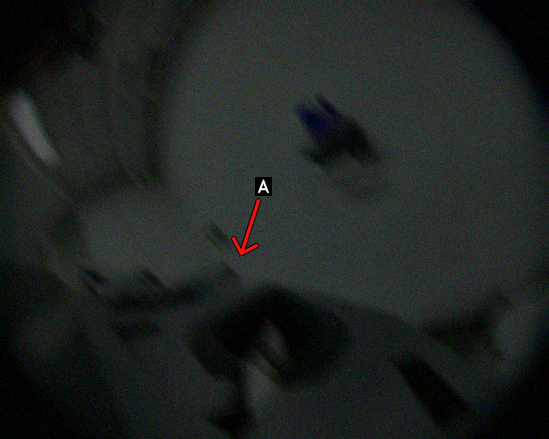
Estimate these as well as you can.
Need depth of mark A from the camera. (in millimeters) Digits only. 1061
